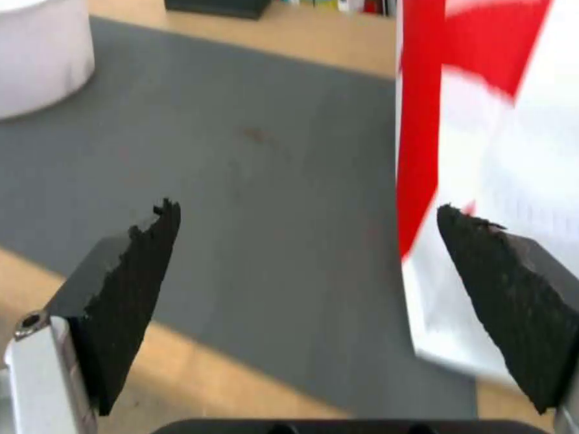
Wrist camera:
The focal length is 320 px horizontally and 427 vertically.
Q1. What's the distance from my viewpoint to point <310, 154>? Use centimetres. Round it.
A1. 36 cm

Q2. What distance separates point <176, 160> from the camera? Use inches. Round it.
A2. 14 in

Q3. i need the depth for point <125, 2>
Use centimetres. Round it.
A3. 68 cm

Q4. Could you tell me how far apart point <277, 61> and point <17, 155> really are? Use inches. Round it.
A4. 14 in

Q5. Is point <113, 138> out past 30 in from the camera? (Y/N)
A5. N

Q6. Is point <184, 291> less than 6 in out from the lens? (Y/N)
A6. N

